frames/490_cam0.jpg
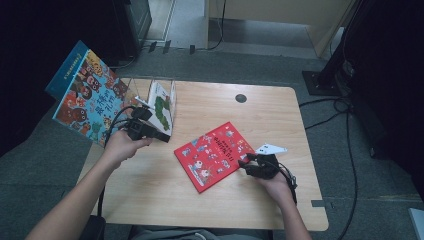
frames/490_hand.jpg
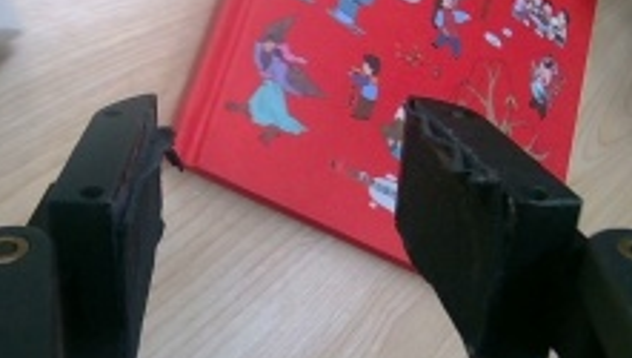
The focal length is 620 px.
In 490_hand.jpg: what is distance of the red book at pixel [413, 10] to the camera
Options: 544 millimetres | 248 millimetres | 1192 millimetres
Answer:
248 millimetres
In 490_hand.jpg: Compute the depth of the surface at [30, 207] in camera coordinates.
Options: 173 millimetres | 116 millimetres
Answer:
173 millimetres
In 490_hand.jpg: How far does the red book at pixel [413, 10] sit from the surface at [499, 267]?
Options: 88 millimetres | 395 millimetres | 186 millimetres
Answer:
186 millimetres
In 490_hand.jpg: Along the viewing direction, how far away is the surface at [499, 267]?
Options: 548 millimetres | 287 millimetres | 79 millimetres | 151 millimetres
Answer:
79 millimetres
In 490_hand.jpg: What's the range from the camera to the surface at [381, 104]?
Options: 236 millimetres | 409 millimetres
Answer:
236 millimetres
